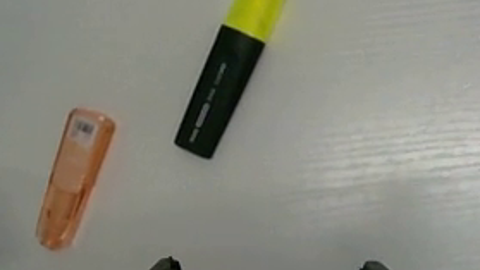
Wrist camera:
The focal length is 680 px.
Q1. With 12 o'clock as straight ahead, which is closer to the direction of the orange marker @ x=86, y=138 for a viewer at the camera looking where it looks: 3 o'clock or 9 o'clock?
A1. 9 o'clock

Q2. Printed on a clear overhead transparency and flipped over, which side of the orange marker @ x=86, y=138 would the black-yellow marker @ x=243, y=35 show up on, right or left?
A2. left

